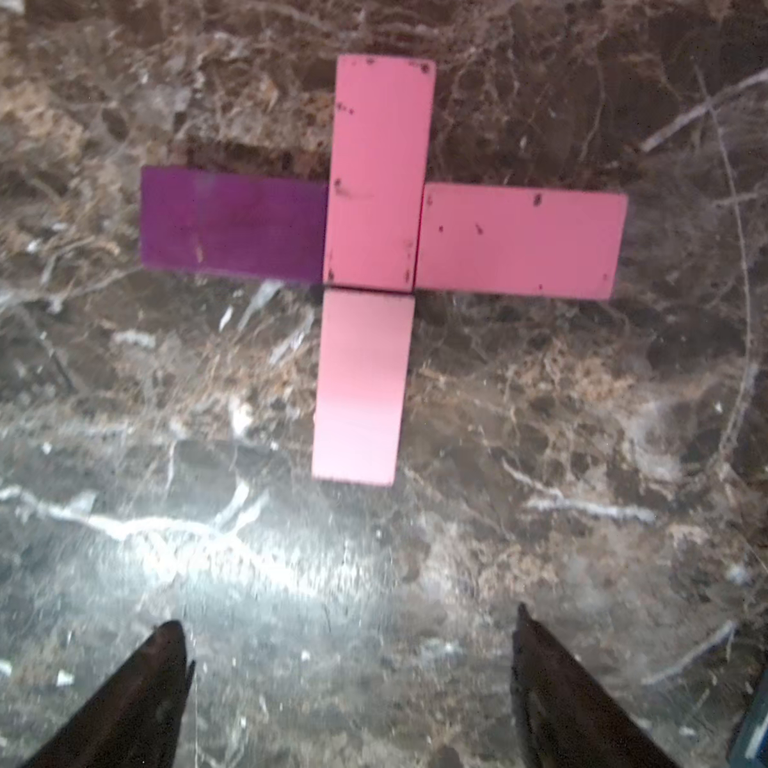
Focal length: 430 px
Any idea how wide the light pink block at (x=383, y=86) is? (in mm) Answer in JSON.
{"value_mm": 28}
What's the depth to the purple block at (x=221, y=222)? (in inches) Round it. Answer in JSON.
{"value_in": 5}
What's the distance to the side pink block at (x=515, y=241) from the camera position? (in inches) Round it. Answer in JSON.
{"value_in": 5}
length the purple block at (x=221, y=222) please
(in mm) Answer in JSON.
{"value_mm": 59}
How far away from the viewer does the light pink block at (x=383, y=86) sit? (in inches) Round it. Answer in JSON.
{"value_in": 5}
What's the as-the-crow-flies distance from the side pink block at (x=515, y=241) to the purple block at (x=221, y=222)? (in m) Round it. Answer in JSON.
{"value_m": 0.09}
